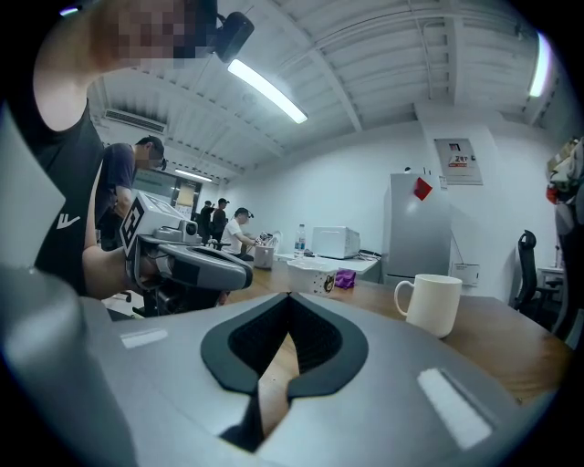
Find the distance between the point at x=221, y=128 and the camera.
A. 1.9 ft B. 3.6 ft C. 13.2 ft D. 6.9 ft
D.

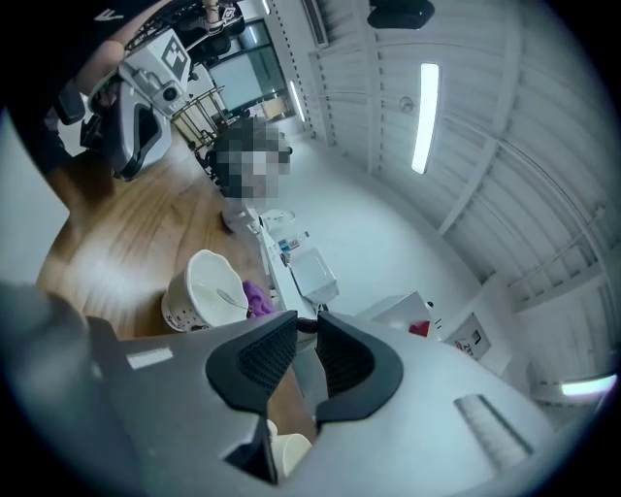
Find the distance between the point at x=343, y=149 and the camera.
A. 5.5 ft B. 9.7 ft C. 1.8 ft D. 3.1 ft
B.

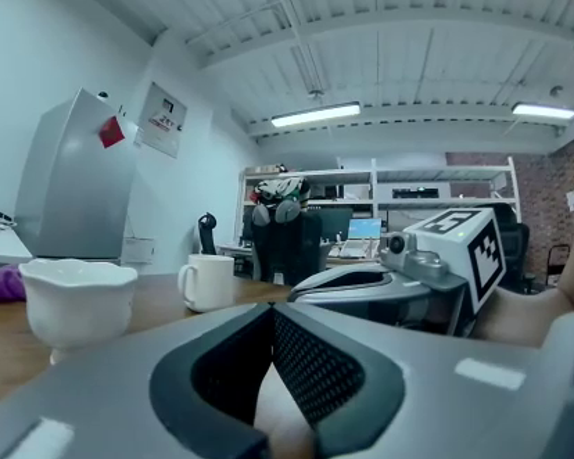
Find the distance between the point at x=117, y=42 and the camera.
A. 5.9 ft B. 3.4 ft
B.

